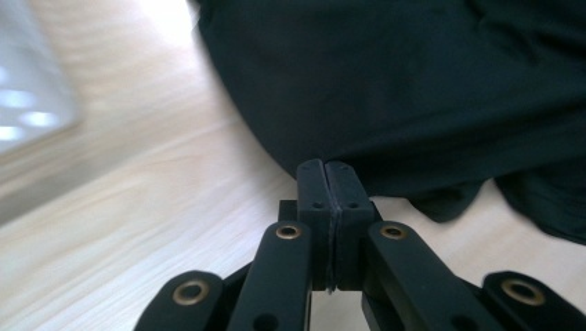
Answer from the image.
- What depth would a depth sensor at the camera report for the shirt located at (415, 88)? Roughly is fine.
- About 17 cm
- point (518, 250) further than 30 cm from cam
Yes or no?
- No
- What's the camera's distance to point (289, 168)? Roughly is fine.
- About 15 cm
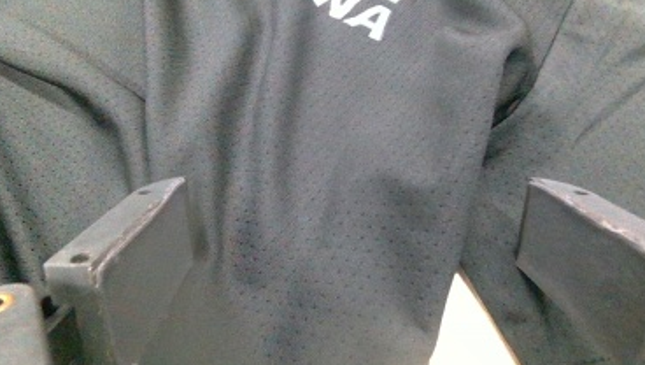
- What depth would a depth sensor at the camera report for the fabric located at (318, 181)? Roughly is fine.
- About 11 cm
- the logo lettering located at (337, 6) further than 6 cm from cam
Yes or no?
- Yes
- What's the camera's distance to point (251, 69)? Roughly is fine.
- About 13 cm
